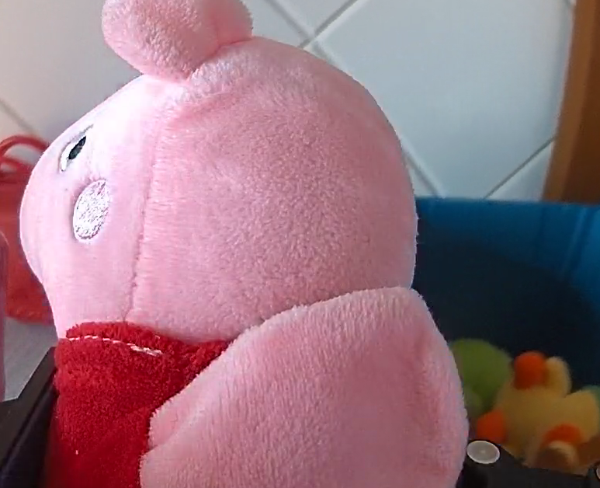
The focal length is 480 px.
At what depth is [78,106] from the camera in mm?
669

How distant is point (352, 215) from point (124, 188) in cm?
4.2

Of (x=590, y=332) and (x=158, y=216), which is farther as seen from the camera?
(x=590, y=332)

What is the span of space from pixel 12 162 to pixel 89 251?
66.3cm

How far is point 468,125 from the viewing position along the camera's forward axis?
0.750m

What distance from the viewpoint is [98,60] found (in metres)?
0.639

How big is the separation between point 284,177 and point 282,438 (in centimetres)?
4.0

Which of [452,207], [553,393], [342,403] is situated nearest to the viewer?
[342,403]

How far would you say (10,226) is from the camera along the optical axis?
56.5 centimetres

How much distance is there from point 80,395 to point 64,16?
2.329 feet

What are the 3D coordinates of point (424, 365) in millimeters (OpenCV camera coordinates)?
(20, 19, 72)

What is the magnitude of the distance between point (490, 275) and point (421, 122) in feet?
0.958

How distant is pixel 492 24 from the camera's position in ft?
2.196

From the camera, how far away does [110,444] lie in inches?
2.76

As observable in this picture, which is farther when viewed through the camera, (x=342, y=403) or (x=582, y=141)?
(x=582, y=141)

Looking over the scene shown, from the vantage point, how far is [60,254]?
9.2cm

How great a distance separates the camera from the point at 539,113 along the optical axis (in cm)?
74.7

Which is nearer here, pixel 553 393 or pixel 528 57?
pixel 553 393

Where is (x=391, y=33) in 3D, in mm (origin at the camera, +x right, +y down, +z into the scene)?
(148, -313, 668)

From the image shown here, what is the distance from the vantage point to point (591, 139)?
2.188ft

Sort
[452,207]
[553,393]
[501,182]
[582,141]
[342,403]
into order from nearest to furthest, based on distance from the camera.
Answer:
[342,403] → [553,393] → [452,207] → [582,141] → [501,182]

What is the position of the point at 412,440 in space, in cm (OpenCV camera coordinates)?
(1.8, 2.9, 6.7)

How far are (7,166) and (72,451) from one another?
71.4 cm
